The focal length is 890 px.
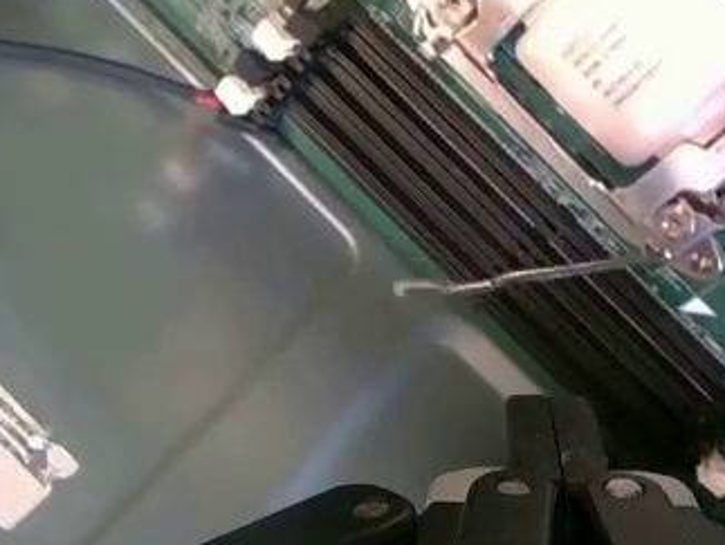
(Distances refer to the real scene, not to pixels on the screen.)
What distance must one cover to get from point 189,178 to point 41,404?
0.069 meters

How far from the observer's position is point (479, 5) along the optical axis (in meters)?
0.187

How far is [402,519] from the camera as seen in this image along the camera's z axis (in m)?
0.105

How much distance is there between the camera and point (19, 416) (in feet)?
0.566

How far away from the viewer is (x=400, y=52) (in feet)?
0.693

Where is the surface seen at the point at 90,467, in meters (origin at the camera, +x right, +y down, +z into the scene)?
(-0.049, 0.035, 0.174)

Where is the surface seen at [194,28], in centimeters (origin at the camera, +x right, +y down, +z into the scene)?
(-4.5, -6.6, 24.0)

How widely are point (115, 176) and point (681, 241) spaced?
0.429 ft

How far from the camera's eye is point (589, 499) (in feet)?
0.359

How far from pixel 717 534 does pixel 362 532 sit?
0.129 feet

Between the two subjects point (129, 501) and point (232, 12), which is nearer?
point (129, 501)

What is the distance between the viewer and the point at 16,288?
18.5 centimetres

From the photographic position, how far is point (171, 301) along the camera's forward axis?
0.202 metres

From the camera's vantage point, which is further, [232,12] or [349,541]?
[232,12]

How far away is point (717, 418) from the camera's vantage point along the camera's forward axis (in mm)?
213

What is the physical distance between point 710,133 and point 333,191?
0.342ft

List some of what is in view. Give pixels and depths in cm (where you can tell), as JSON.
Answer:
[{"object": "cpu", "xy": [640, 39], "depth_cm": 17.2}, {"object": "thin wire lever", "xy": [530, 276]}]

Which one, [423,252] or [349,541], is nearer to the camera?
[349,541]
